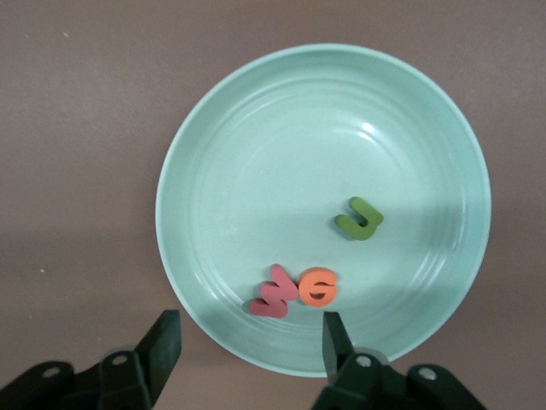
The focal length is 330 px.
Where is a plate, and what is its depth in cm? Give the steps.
Pixel: (313, 127)
Edge pixels: (159, 246), (487, 169)
Apparent size = sqrt((487 - 159)**2 + (246 - 169)**2) = 337 px
True size ~ 19.6 cm
Depth = focal length * true size / apparent size = 330 * 19.6 / 337 = 19.2 cm
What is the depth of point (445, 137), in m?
0.196
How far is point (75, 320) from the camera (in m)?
0.224
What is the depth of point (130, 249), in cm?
21.8
